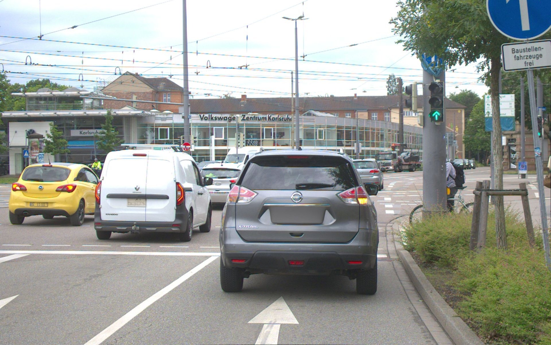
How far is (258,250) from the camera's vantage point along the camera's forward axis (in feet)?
34.3

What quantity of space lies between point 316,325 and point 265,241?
4.75 feet

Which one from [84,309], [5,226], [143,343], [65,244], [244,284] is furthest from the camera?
[5,226]

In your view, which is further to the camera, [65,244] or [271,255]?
[65,244]

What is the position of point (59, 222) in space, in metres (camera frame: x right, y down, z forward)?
(-5.29, 1.31, 24.29)

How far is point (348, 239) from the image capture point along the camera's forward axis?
1037cm

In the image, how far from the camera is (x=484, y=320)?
29.3 feet

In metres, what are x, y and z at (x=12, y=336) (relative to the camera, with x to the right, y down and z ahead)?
(-2.26, 1.44, 8.52)

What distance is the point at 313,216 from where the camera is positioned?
10.4m

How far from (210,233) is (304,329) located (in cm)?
1225

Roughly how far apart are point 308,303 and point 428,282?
5.96 ft

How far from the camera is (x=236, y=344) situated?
27.1 ft

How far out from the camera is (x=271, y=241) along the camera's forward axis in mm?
10409

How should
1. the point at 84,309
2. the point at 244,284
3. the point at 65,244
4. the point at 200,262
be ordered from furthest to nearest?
the point at 65,244
the point at 200,262
the point at 244,284
the point at 84,309

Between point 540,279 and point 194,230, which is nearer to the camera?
point 540,279

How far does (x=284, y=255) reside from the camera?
10.3 metres

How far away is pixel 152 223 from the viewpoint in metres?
18.0

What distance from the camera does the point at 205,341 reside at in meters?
8.44

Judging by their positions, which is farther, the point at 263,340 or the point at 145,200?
the point at 145,200

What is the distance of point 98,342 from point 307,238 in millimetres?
2858

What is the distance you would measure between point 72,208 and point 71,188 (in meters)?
0.45

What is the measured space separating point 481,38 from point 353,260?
8.67 ft

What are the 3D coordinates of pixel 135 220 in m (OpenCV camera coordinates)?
(-2.54, 0.93, 18.04)
